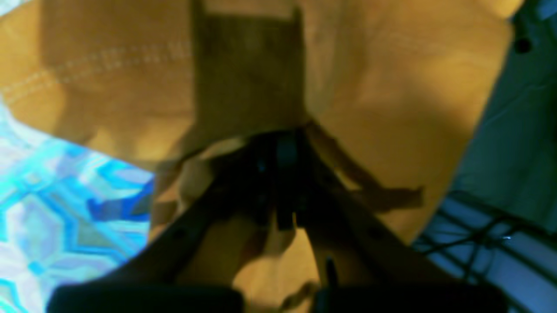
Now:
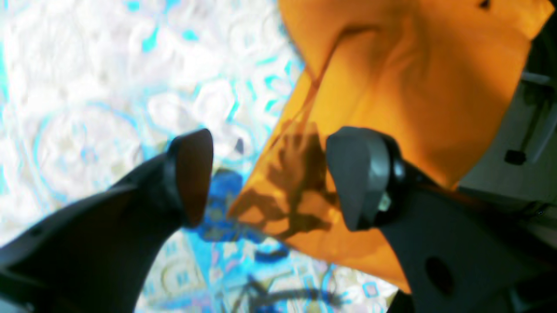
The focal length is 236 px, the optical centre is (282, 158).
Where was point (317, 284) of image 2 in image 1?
out of view
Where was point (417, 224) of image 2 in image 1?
on the gripper
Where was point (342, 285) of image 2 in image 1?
out of view
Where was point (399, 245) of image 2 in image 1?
on the gripper
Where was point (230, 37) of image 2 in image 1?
out of view
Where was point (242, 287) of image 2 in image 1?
out of view
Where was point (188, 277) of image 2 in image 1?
out of view
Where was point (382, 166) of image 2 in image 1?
moved
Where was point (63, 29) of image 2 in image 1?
out of view
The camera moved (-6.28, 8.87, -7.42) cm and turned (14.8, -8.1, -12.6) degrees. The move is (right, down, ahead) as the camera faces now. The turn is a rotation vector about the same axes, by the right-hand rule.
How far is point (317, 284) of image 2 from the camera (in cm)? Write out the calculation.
Match in image 1: out of view, so can't triangulate
Depth by eye: about 20.9 cm
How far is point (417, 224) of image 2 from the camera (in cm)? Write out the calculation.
Match in image 1: it moves with the camera, so can't triangulate
Depth by eye: about 7.0 cm
